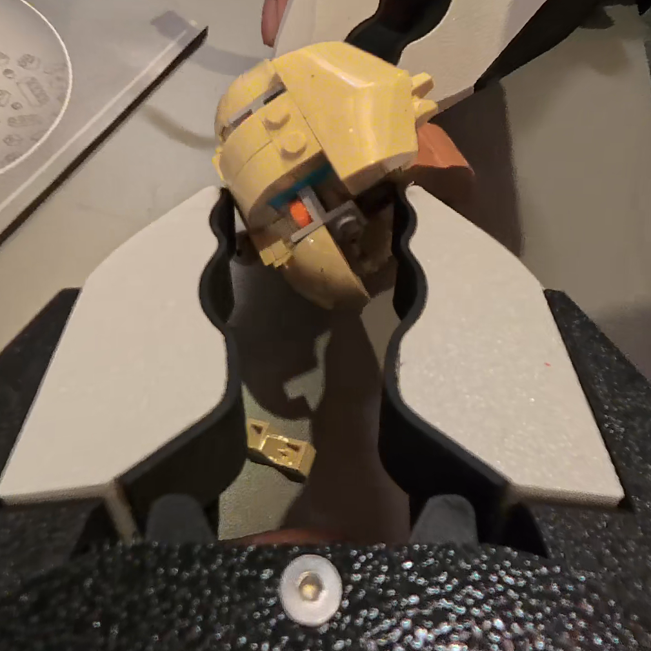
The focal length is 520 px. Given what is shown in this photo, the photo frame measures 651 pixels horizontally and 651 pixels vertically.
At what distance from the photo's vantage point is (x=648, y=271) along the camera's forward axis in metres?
0.24

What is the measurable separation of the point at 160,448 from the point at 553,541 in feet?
0.15

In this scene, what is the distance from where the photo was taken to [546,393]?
0.08 meters

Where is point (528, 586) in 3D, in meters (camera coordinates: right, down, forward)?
(0.019, 0.024, 0.055)

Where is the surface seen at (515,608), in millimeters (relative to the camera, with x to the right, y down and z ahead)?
(17, 25, 54)

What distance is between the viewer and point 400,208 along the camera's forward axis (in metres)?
0.11

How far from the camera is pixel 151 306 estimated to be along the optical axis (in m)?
0.09

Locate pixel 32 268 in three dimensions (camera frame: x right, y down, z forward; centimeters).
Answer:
(-9.1, -1.9, 15.8)

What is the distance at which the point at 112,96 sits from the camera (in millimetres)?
182

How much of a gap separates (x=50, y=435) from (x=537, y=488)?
0.199 feet

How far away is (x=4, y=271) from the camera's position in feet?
0.51

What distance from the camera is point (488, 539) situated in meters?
0.07

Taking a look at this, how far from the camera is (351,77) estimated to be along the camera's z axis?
9.8 centimetres

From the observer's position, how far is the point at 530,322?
87mm
